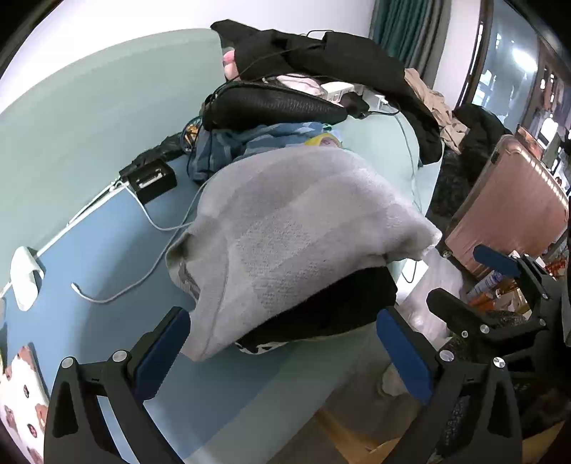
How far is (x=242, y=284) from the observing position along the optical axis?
198 mm

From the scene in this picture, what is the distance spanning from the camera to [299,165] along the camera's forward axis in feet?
0.766

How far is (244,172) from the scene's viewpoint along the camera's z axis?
0.241m

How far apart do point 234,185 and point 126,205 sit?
13.41 inches

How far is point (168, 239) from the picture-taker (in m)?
0.371

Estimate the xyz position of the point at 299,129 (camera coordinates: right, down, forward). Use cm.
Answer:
(3.9, -24.6, 42.1)

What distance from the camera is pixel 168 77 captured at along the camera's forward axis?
15.62 inches

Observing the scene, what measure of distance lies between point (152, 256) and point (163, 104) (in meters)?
0.411

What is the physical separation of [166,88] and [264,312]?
0.593m

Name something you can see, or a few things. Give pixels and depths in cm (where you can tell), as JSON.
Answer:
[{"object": "rose-gold ribbed suitcase", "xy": [506, 207]}, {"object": "pale grey knit garment", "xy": [296, 228], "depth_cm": 20.6}, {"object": "white cable", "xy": [152, 222]}, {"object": "bed sheet", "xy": [107, 250], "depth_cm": 34.0}, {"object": "headboard", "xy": [107, 107]}]

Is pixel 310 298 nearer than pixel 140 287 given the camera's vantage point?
Yes

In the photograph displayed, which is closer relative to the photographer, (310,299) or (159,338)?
(159,338)

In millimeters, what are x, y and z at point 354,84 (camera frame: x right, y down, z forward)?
(190, -420, 441)

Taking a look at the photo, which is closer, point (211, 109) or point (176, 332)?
point (176, 332)

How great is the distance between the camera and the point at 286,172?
23.1 cm

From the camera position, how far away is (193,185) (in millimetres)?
458

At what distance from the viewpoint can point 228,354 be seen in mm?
286

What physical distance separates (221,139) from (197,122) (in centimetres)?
17.6
